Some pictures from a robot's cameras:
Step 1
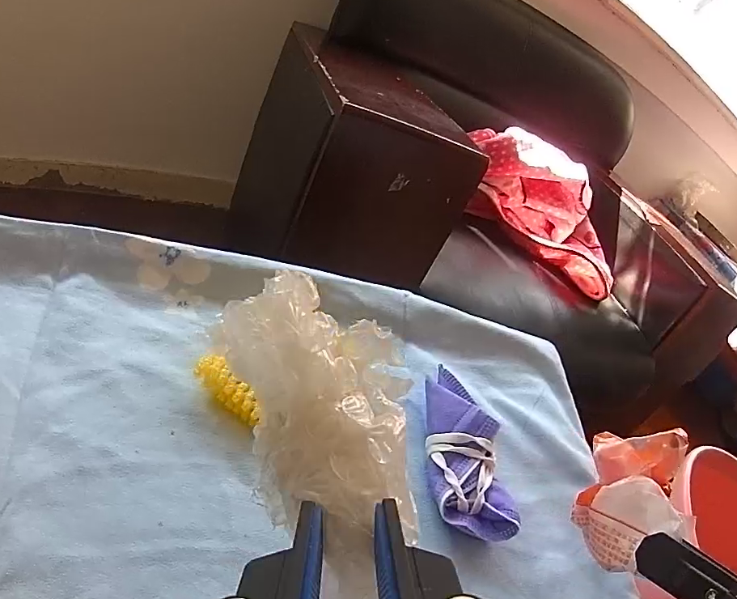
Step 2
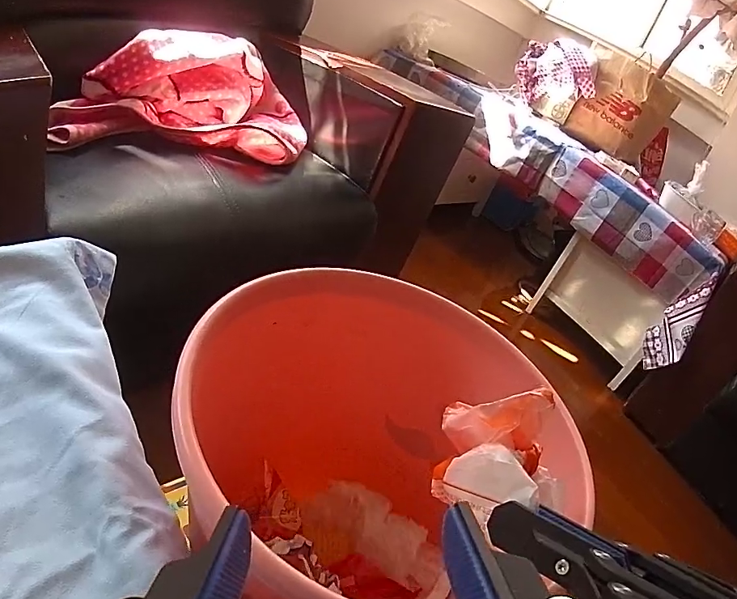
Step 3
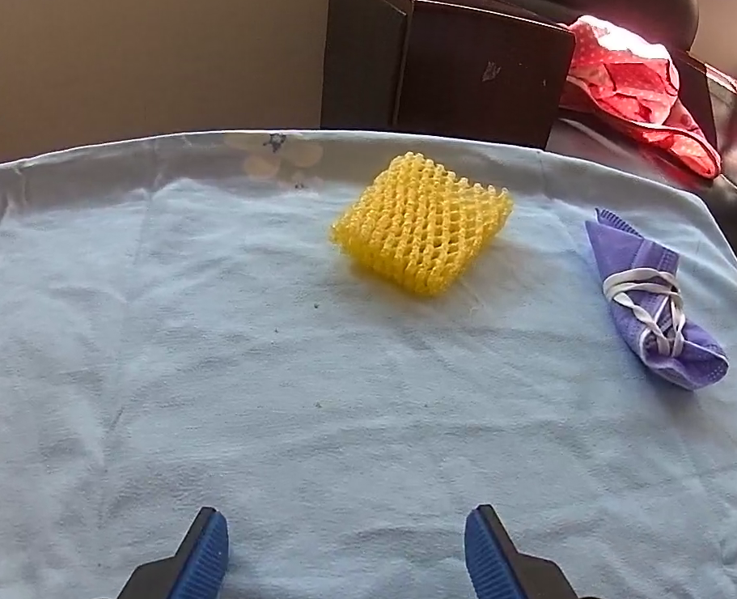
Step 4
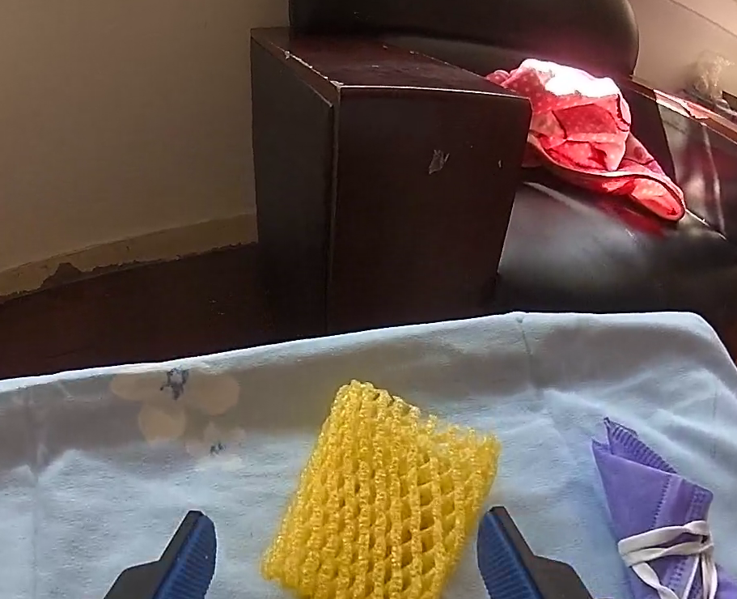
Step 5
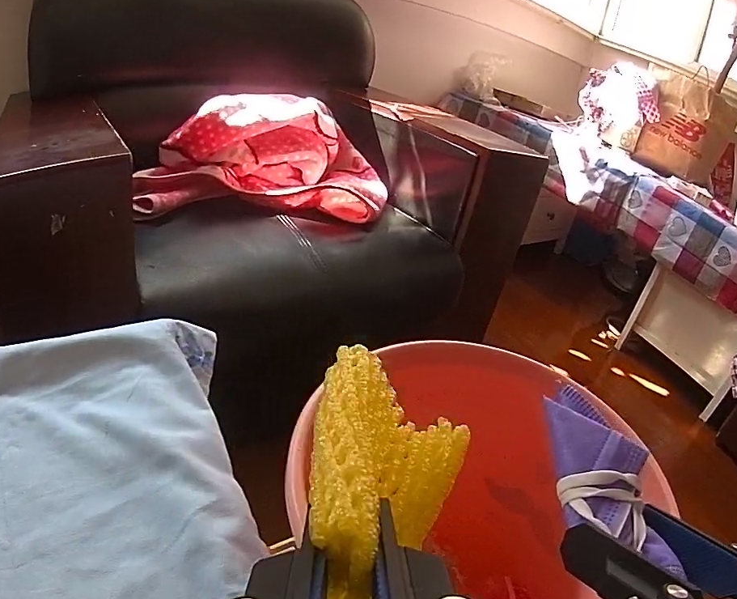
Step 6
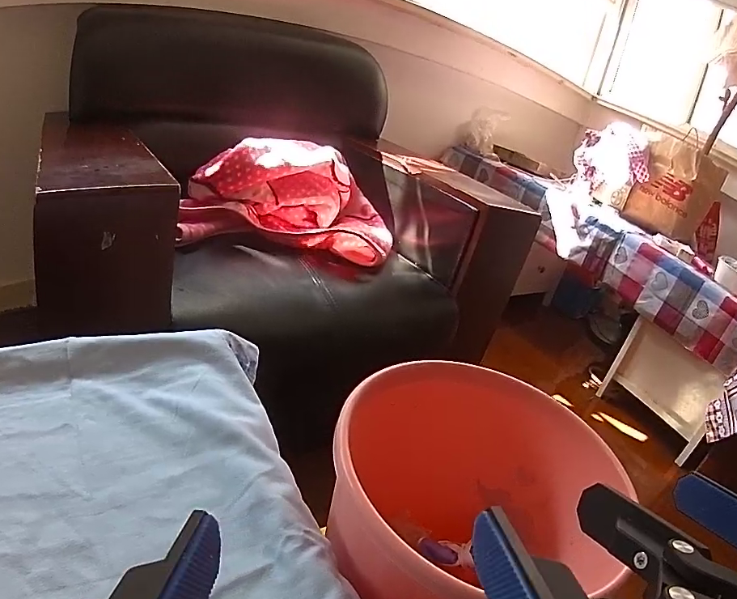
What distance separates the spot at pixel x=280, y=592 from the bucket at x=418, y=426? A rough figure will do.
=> The distance is about 20 cm.
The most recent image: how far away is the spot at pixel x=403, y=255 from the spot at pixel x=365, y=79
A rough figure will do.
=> It comes to 52 cm.
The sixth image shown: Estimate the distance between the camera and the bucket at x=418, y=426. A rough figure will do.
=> Its depth is about 40 cm.
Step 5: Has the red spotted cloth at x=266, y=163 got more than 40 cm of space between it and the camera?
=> yes
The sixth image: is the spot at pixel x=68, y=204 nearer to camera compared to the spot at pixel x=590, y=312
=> yes
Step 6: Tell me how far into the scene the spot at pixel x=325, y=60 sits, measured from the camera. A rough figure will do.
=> I'd say 116 cm.
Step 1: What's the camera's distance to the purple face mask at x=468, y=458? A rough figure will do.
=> I'd estimate 23 cm.
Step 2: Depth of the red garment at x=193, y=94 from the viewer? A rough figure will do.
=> That's 79 cm.
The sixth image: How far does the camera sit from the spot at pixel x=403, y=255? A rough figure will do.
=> The depth is 108 cm.
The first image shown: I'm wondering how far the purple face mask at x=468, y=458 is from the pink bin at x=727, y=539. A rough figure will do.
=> Roughly 32 cm.
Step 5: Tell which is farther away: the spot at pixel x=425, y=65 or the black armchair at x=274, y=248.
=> The spot at pixel x=425, y=65 sits farther back.
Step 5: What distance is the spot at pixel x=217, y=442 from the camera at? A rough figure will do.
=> It's about 26 cm away.
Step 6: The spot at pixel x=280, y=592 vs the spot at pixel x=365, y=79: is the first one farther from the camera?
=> no
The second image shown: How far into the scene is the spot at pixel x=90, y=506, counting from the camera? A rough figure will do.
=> Depth: 17 cm.
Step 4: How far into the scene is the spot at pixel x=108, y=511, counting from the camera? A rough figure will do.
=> Close to 14 cm.
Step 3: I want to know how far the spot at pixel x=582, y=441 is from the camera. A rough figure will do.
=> Maybe 15 cm.
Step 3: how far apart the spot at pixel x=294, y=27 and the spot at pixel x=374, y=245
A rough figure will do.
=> Approximately 105 cm.
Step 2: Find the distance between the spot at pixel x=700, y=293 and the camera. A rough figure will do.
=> The depth is 109 cm.
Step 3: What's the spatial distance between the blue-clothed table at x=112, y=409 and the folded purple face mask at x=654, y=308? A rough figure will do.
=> Looks like 20 cm.
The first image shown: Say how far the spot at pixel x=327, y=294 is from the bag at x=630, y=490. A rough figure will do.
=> Best guess: 20 cm.
